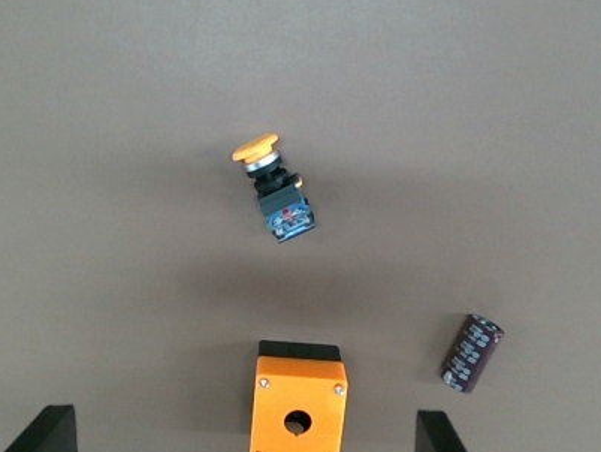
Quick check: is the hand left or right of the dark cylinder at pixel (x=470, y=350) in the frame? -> left
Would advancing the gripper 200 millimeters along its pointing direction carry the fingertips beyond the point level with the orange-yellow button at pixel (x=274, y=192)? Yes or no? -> no
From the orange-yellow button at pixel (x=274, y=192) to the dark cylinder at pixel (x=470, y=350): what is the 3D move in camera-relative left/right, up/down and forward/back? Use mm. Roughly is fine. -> right 164, then down 132, then forward 37
